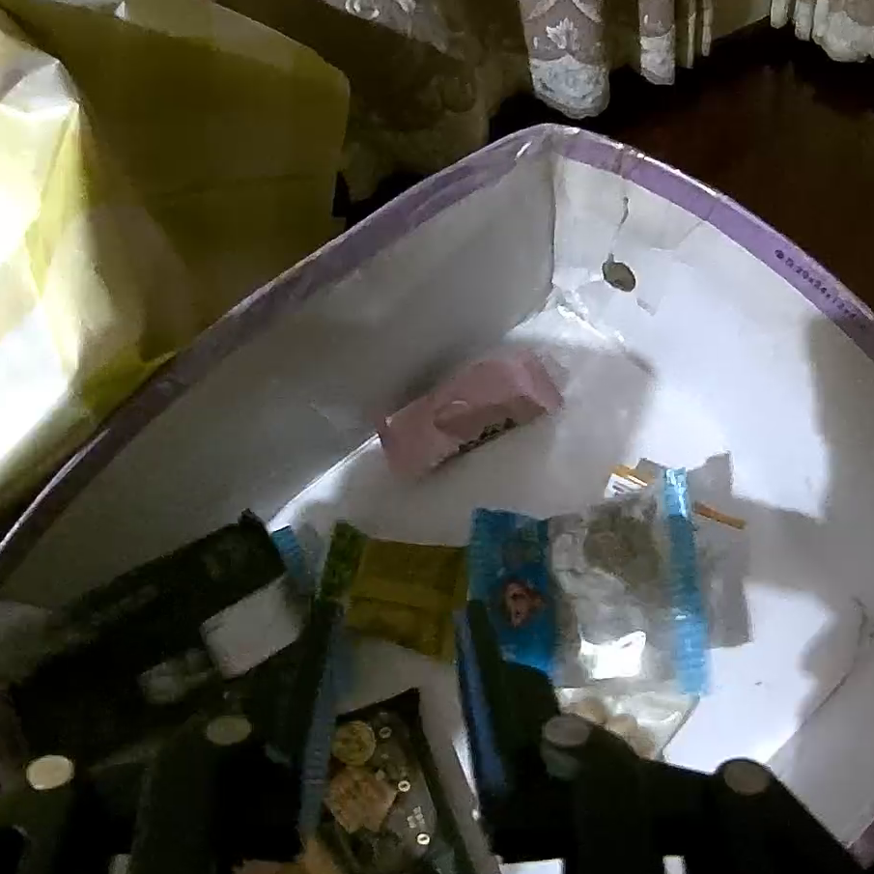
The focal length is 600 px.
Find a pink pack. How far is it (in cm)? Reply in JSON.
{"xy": [470, 411], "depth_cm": 27.2}
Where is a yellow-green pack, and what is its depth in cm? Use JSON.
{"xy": [402, 595], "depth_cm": 24.4}
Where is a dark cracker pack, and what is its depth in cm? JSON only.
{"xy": [392, 832], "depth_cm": 21.3}
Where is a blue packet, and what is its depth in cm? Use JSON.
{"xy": [512, 595], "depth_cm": 23.2}
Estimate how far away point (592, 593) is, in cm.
21.6
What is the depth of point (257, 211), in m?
0.38
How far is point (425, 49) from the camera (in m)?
0.62
